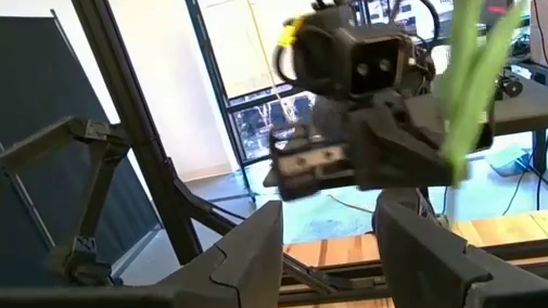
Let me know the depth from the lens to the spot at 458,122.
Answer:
About 0.6ft
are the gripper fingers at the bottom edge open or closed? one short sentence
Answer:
The gripper is open, with a clear gap between its two fingers.
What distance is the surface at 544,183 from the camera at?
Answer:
About 6.9ft
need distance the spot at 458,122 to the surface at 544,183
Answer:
About 8.3ft
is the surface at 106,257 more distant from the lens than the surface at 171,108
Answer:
No
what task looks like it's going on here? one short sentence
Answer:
A robot arm seems to be handling something long and green, but the exact task isn't clear.
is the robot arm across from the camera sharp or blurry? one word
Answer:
Blurry
